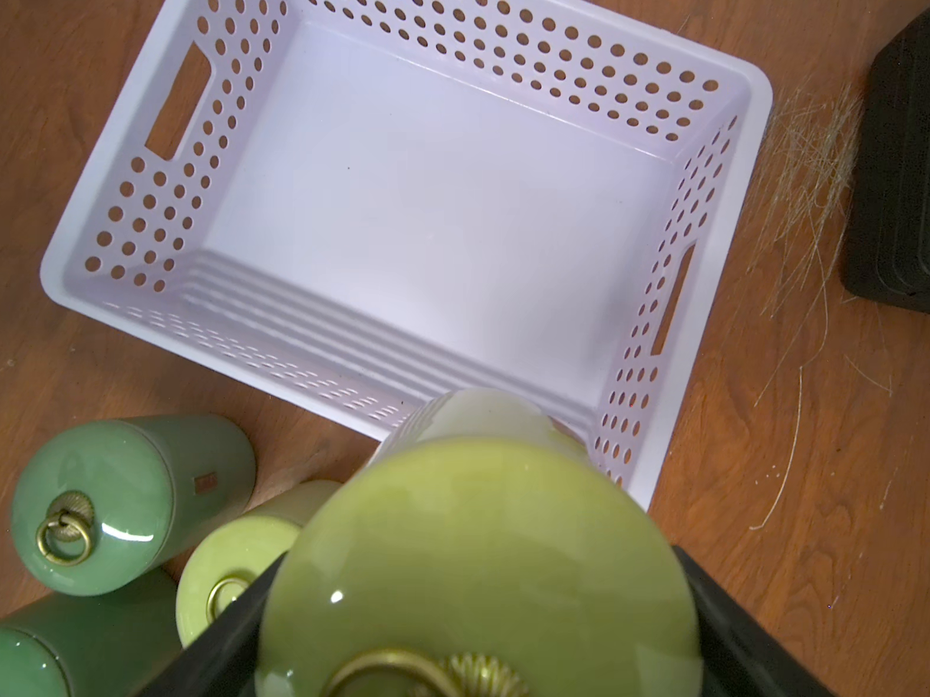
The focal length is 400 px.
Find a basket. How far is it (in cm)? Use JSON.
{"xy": [439, 202], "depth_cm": 29.2}
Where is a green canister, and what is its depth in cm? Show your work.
Pixel: (129, 487)
Edge pixels: (91, 422), (167, 558)
Apparent span = √((167 - 91)² + (558 - 422)²) = 156 px
Physical span ≈ 7.4 cm
Distance from the camera = focal length · physical span / apparent span = 400 · 7.4 / 156 = 19.0 cm
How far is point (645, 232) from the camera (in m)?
0.29
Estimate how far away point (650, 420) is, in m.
0.20
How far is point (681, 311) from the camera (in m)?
0.21
